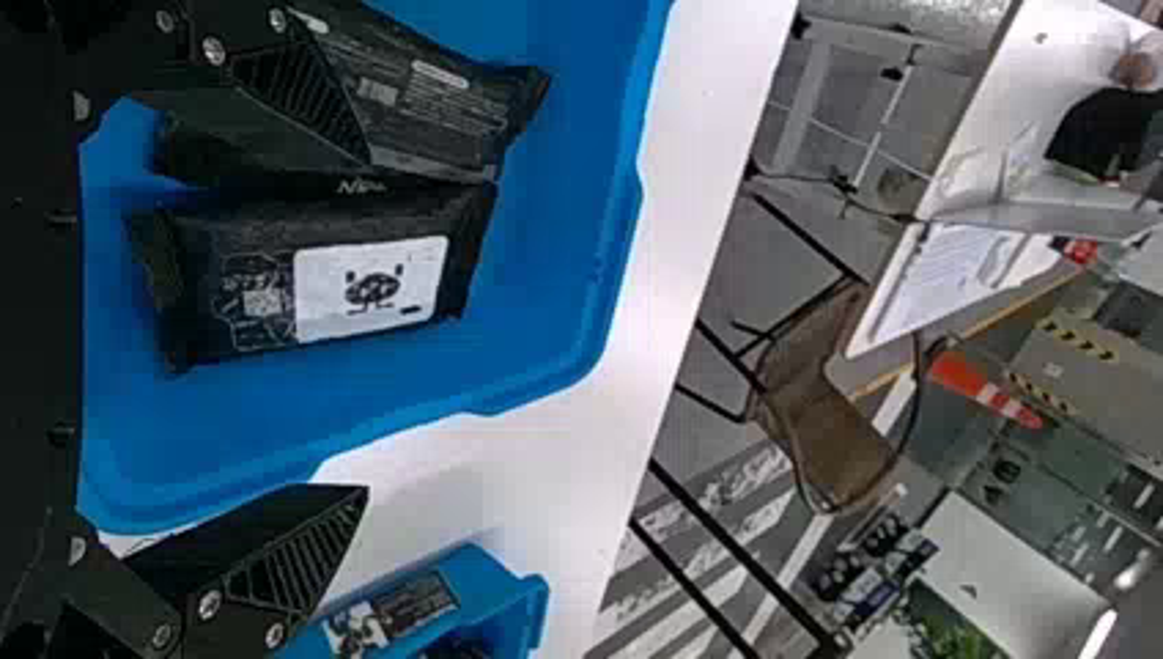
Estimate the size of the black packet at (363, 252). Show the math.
True size ≈ 14.1 cm
Opposite edges: (152, 294), (483, 229)
Size in the image = √((483 - 152)² + (294 - 229)²) = 337 px
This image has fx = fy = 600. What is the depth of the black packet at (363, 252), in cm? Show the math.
Depth = focal length × true size / size in the image = 600 × 14.1 / 337 = 25.1 cm
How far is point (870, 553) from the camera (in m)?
7.666
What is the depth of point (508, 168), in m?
0.327
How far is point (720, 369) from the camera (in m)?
2.397
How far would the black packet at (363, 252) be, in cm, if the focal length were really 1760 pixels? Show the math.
Depth = focal length × true size / size in the image = 1760 × 14.1 / 337 = 73.6 cm
